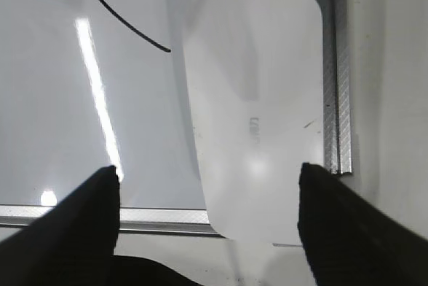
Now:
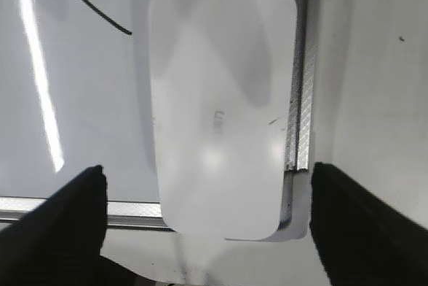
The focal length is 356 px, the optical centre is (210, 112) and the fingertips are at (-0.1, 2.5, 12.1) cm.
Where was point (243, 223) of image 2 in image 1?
[288, 227]
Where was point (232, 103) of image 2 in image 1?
[266, 109]
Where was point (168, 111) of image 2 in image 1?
[207, 120]
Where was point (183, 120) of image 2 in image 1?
[221, 128]
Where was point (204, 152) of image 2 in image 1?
[245, 157]
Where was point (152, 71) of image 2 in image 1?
[189, 84]
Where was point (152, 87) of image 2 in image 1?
[190, 98]
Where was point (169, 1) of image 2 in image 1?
[200, 18]
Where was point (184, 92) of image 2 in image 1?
[220, 101]
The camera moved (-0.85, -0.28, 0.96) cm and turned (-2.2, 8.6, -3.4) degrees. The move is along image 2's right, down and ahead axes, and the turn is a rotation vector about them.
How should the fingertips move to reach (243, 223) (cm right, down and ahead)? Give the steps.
Match in image 1: (288, 227)
Lens distortion: small, but the shift is too small to rely on once the turn is undone
Depth: about 18.4 cm
Right of the camera = (x - centre x) * depth / focal length = (243 - 210) * 18.4 / 356 = 1.7 cm
Down from the camera = (y - centre y) * depth / focal length = (223 - 112) * 18.4 / 356 = 5.7 cm
From the fingertips = (right, down, depth) - fingertips = (1.7, 5.7, 18.4) - (-0.1, 2.5, 12.1) = (1.8, 3.2, 6.3) cm
Between the fingers? no
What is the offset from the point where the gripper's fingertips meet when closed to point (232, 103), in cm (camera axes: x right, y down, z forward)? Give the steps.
Match in image 1: (266, 109)
Lens distortion: small
Corrected for the turn = (266, 109) rotated by (2.2, -8.6, 3.4) degrees = (213, 97)
Shift in x = 213 - 232 = -19 px
Pixels from centre = 213 - 210 = 3 px
Depth = (focal length * move right - pixels from centre * move ahead) / shift = (356 * (-0.85) - 3 * 0.96) / (-19) = (-302.6 - 2.88) / (-19) = -305.48 / (-19) = 16.1 cm
Right of the camera = (x - centre x) * depth / focal length = (232 - 210) * 16.1 / 356 = 1.0 cm
Down from the camera = (y - centre y) * depth / focal length = (103 - 112) * 16.1 / 356 = -0.4 cm
From the fingertips = (right, down, depth) - fingertips = (1.0, -0.4, 16.1) - (-0.1, 2.5, 12.1) = (1.1, -2.9, 4.0) cm
Between the fingers? no
